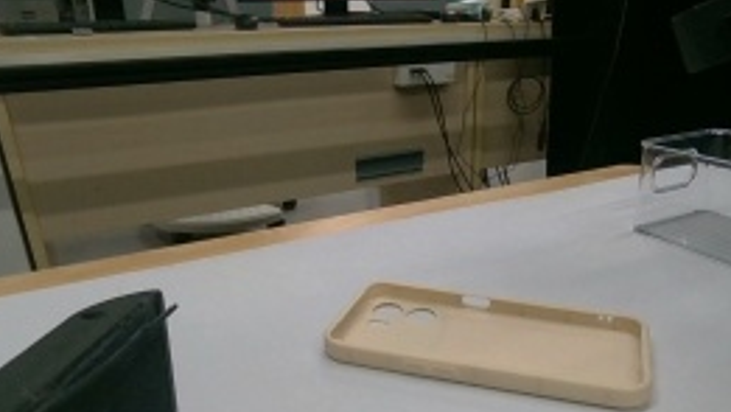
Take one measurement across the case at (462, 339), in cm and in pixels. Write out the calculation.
Physical size: about 17.0 cm
Opposite edges: (336, 321), (649, 366)
Size in pixels = sqrt((649 - 336)^2 + (366 - 321)^2) = 316 px
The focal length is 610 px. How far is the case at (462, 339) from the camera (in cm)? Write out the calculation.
Distance = focal length * physical size / size in pixels = 610 * 17.0 / 316 = 32.8 cm
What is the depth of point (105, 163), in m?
1.371
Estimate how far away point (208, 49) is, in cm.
136.1
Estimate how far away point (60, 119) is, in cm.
129.6
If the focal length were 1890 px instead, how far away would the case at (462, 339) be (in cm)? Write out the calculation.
Distance = focal length * physical size / size in pixels = 1890 * 17.0 / 316 = 101.7 cm
